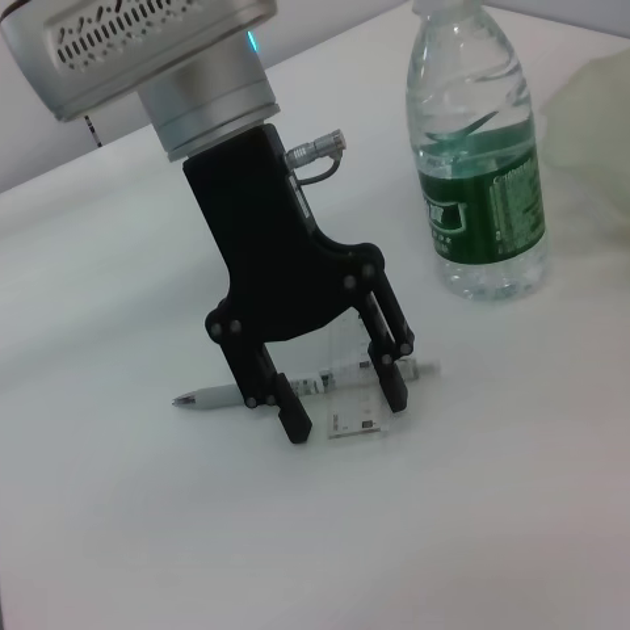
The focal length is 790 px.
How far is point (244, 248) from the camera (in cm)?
34.2
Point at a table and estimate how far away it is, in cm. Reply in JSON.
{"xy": [142, 524], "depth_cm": 39.4}
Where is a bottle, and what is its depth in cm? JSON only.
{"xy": [477, 159], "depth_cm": 38.7}
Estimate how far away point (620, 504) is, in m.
0.32
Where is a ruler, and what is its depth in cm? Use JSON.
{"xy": [358, 420], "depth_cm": 40.2}
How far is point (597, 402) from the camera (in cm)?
36.4
